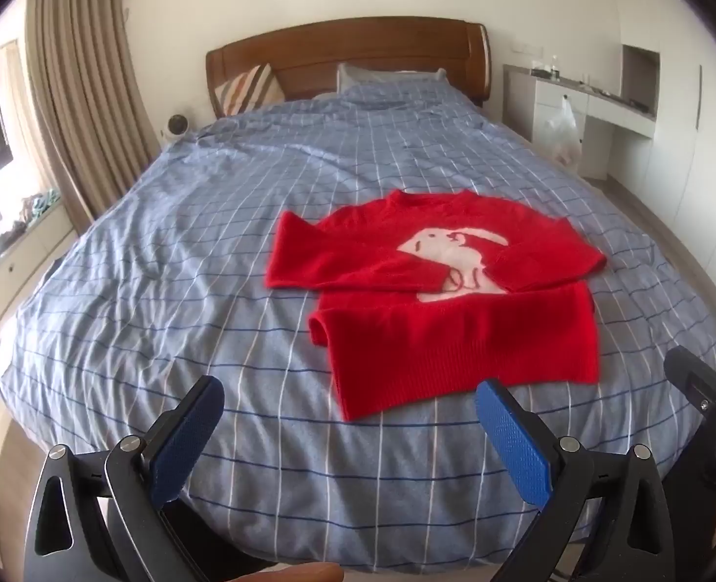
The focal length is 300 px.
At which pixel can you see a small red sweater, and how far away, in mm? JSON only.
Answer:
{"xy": [449, 320], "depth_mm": 278}

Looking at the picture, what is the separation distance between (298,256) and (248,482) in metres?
0.280

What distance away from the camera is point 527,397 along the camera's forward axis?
243mm

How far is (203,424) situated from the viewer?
0.083 meters

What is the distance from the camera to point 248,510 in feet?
0.709

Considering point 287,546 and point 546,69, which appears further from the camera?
point 546,69

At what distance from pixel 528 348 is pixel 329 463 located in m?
0.223

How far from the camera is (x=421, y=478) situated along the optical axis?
22.5 centimetres

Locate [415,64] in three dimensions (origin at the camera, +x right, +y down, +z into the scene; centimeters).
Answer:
(35.3, -133.5, 139.3)

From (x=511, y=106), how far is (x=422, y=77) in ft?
2.209

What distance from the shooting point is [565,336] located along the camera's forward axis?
0.276 m

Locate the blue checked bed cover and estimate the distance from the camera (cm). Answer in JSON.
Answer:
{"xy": [156, 262], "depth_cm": 46.0}

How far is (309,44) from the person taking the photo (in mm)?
1330

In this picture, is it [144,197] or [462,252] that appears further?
[144,197]

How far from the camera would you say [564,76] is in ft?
4.396

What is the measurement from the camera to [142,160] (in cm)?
173.9

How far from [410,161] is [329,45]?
1342mm

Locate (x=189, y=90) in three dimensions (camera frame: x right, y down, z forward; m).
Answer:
(-1.187, -1.438, 1.549)

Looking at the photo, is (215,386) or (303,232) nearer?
(215,386)
